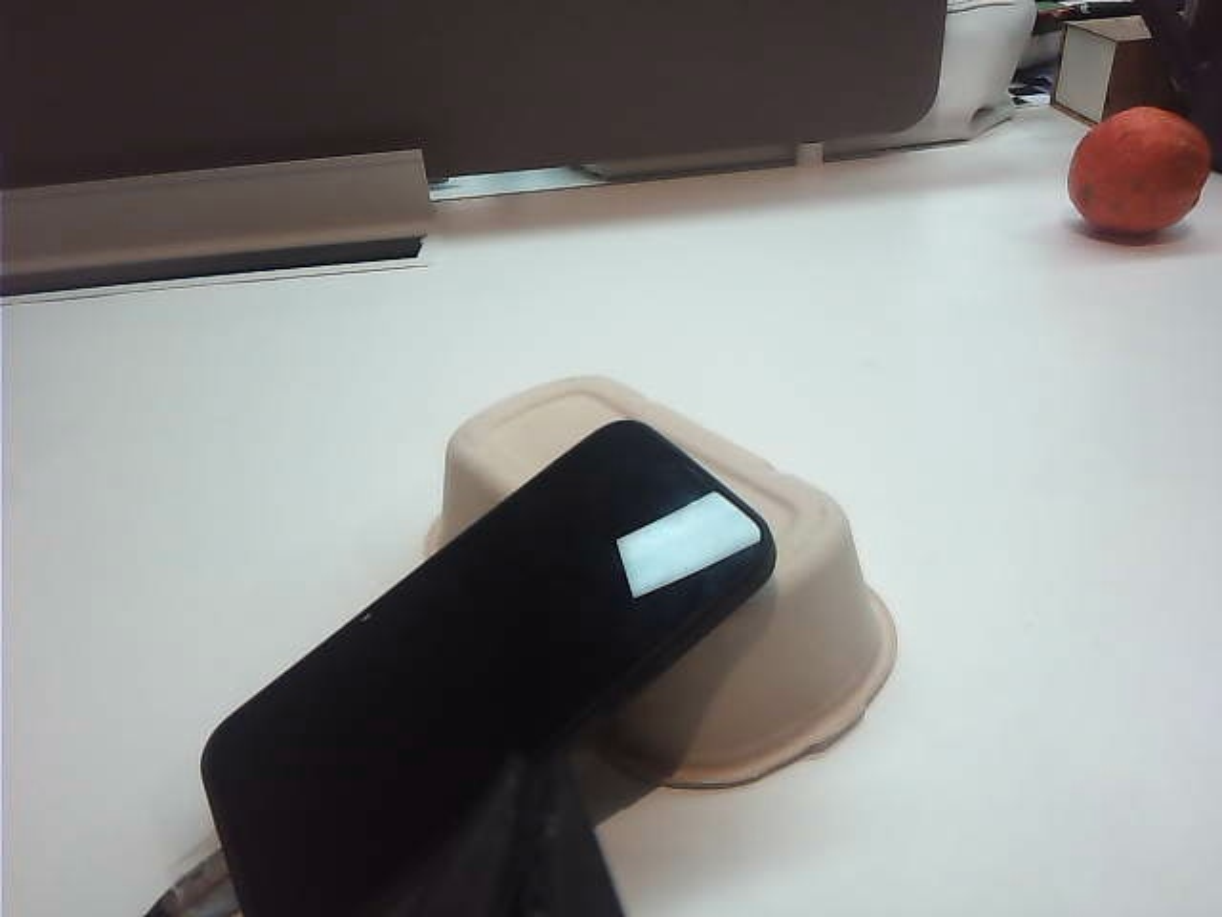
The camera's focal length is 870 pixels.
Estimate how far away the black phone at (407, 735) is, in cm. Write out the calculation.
True span ~ 16.2 cm
Edge pixels: (231, 875), (722, 486)
Apparent span = sqrt((722 - 231)**2 + (875 - 486)**2) = 626 px
Depth = focal length * true span / apparent span = 870 * 16.2 / 626 = 22.5 cm
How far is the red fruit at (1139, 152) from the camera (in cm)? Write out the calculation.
True span ~ 7.7 cm
Edge pixels: (1139, 107), (1139, 232)
Apparent span = 232 - 107 = 125 px
Depth = focal length * true span / apparent span = 870 * 7.7 / 125 = 53.6 cm
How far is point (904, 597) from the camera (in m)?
0.31
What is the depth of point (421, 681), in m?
0.24
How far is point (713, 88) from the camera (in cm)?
72.0
